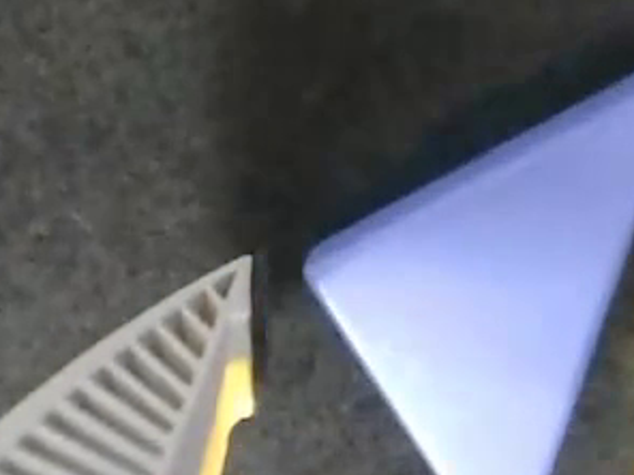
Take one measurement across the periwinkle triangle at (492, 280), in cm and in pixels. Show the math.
Real size ≈ 3.7 cm
Endpoints: (324, 222), (606, 320)
Apparent size = √((606 - 324)² + (320 - 222)²) = 299 px
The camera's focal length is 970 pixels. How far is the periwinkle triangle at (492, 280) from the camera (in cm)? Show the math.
Distance from the camera = focal length × real size / apparent size = 970 × 3.7 / 299 = 12.0 cm
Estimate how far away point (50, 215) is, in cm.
12.6
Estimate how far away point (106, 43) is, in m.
0.12
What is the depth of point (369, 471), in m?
0.14
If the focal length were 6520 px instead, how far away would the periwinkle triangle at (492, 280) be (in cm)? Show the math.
Distance from the camera = focal length × real size / apparent size = 6520 × 3.7 / 299 = 80.7 cm
